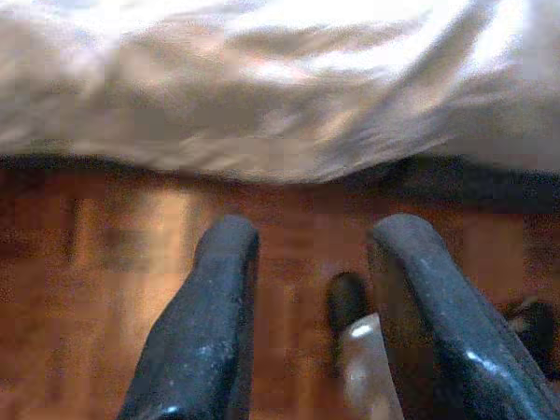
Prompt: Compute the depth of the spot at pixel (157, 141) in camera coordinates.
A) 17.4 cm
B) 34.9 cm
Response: B)

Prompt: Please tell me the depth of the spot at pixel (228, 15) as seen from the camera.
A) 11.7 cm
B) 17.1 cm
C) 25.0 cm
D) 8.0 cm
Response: C)

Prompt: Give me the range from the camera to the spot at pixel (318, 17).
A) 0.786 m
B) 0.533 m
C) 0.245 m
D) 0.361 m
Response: C)

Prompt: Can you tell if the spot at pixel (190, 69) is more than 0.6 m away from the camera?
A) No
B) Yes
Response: A)

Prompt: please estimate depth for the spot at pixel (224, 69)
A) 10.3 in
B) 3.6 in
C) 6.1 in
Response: A)

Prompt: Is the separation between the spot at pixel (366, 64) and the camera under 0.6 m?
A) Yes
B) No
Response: A)

